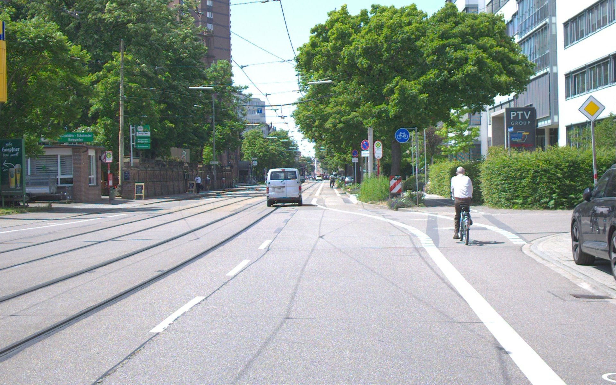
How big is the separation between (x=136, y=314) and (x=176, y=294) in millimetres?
2010

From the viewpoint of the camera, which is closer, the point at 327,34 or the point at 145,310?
the point at 145,310

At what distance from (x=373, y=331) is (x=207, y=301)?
296cm

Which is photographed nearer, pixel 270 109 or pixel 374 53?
pixel 374 53

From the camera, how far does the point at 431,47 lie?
1851 inches

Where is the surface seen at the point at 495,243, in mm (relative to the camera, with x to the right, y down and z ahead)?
(4037, 1164, 23385)

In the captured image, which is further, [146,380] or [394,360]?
[394,360]

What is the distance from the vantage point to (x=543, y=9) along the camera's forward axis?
2914 inches

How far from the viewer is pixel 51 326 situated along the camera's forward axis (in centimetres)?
1124

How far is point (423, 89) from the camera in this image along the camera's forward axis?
44.6 meters

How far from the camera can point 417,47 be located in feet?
160

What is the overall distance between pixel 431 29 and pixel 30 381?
40844 millimetres

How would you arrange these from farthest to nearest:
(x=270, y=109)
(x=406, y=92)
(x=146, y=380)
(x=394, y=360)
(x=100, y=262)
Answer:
(x=270, y=109) > (x=406, y=92) > (x=100, y=262) > (x=394, y=360) > (x=146, y=380)

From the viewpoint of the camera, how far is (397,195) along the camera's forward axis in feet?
172

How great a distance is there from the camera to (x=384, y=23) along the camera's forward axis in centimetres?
4804

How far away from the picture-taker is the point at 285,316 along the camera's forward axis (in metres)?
11.9

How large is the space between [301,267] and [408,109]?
27.5m

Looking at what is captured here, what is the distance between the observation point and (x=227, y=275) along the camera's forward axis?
16.6 m

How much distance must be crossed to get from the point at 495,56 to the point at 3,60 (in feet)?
65.5

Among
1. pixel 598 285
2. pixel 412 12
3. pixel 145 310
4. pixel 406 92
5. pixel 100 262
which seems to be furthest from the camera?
pixel 412 12

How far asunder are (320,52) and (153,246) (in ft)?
97.9

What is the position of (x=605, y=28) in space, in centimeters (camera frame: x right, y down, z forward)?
(1604, -851, 5874)

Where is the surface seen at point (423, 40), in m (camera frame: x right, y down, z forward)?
(5.05, -6.32, 47.09)
